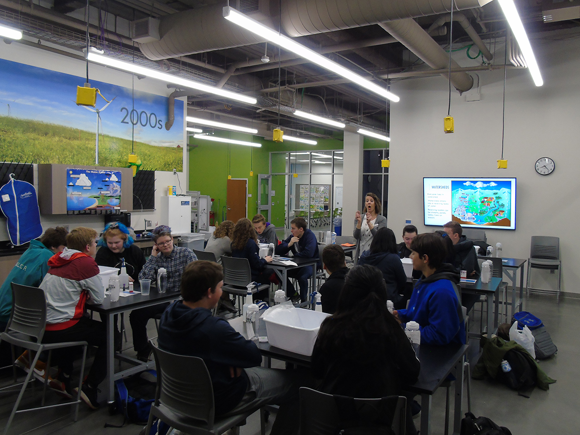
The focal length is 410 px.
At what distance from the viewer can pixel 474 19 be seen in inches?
235

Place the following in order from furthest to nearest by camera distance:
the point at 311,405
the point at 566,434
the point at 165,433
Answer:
the point at 566,434 > the point at 165,433 > the point at 311,405

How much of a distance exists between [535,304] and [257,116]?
9266 millimetres

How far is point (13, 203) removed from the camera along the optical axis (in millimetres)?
5563

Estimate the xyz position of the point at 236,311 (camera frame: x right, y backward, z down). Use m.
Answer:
(-0.64, -4.83, 1.11)

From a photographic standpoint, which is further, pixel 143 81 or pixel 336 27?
pixel 143 81

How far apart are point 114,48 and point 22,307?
419 centimetres

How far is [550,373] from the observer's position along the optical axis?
3.67 meters

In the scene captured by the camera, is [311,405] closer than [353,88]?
Yes

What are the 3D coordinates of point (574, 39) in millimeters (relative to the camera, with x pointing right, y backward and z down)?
(4448, -6238, -2785)

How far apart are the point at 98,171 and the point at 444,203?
5945mm

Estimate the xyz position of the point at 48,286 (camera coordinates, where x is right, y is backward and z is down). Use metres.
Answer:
(-1.73, -2.96, 0.49)

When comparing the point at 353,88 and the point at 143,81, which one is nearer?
the point at 143,81

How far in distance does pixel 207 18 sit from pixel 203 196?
6176 mm

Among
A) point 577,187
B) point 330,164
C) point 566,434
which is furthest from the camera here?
point 330,164

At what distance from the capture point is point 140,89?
24.0ft

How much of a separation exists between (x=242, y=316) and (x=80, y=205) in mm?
4705

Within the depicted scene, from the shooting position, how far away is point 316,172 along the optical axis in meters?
15.3

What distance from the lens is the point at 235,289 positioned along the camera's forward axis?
4.82 m

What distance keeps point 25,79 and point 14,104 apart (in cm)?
41

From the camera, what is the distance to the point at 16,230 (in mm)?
5572

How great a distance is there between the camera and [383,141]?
12.9 metres

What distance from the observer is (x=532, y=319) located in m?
4.27
